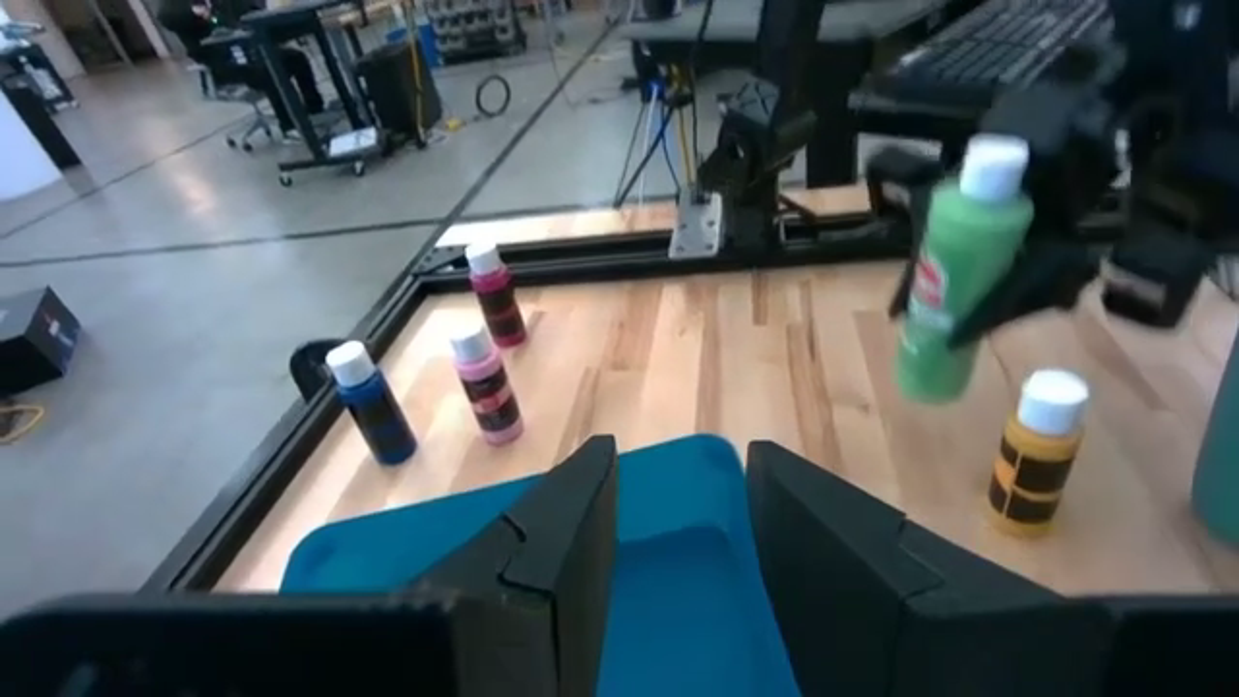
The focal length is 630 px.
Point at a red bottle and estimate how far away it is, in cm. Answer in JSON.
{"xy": [488, 272], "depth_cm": 55.2}
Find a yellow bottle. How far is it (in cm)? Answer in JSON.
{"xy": [1042, 432], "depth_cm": 30.8}
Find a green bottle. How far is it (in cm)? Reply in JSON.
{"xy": [978, 221], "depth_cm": 32.4}
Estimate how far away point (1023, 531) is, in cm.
34.5
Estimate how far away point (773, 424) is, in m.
0.46
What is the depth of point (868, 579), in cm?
6.4
